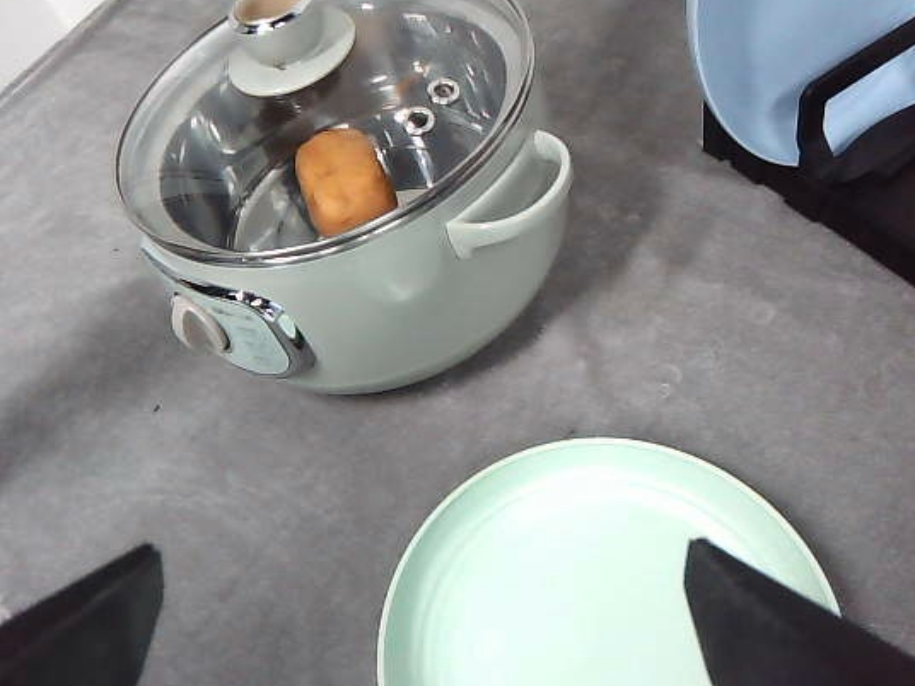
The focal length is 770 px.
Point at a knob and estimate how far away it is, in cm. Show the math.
Location: (195, 328)
Endpoints: (172, 305), (219, 352)
Apparent span = sqrt((219 - 172)^2 + (352 - 305)^2) = 66 px
Real span: about 3.5 cm
Depth = focal length * real span / apparent span = 770 * 3.5 / 66 = 40.8 cm
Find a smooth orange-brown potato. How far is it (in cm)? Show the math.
Location: (347, 188)
Endpoints: (304, 194), (378, 162)
Apparent span = sqrt((378 - 304)^2 + (194 - 162)^2) = 81 px
Real span: about 4.7 cm
Depth = focal length * real span / apparent span = 770 * 4.7 / 81 = 44.7 cm
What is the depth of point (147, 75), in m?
0.764
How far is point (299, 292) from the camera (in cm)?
37.5
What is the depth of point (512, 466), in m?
0.396
